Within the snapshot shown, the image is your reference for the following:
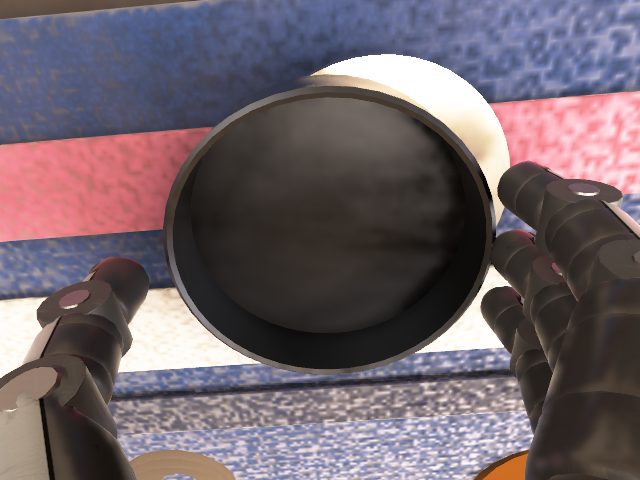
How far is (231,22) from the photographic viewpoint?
133 mm

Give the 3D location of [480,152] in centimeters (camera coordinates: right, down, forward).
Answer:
(5.7, -3.1, 14.2)

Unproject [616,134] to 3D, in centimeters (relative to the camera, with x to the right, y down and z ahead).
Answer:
(11.0, -3.9, 14.7)

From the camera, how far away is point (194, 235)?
0.502 feet

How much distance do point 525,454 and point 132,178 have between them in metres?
0.27

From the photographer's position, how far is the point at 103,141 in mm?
147

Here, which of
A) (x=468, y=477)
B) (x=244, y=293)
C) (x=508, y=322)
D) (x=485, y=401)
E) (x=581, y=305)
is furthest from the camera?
(x=468, y=477)

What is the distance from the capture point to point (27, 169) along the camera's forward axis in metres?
0.15

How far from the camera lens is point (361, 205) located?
0.15m

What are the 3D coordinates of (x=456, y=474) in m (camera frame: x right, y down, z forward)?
(0.089, 0.153, 0.260)

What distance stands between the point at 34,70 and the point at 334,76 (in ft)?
0.35

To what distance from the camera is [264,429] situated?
0.775 ft

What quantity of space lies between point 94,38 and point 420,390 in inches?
8.40

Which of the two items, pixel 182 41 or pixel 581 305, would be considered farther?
pixel 182 41

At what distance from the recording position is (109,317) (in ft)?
0.37

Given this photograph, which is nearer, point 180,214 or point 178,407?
point 180,214

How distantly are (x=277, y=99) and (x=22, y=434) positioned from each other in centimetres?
9.2

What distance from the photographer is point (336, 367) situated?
160 millimetres

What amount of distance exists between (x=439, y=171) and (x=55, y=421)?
0.13 metres

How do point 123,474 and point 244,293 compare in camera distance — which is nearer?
point 123,474

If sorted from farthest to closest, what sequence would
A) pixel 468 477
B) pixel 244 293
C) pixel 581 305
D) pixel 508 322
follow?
pixel 468 477, pixel 244 293, pixel 508 322, pixel 581 305

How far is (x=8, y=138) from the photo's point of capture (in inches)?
5.95

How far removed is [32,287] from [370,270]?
0.512 feet
